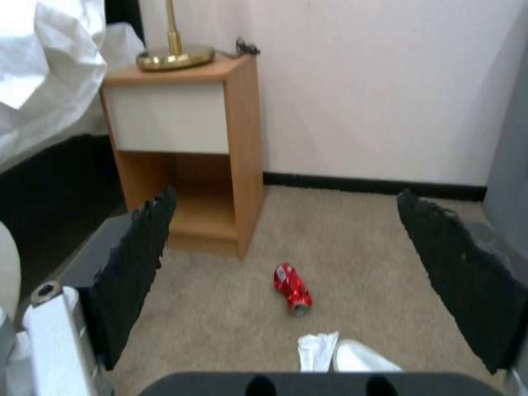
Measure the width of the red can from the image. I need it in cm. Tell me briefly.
I'd put it at 6.5 cm.
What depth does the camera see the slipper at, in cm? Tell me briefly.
Close to 57.2 cm.
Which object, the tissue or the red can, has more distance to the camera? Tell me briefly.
The red can is the farther one.
